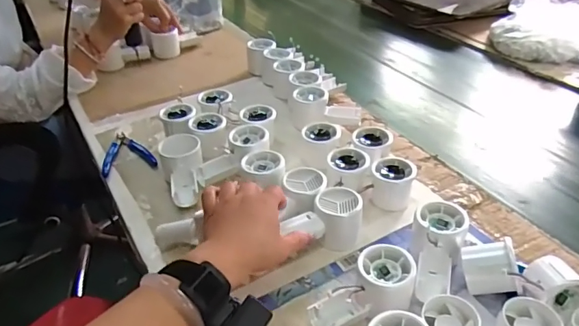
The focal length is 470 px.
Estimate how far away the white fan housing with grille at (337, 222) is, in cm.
57.2
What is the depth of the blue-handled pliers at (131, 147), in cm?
75.5
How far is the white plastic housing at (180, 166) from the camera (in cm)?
66.4
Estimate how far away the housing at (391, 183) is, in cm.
62.3
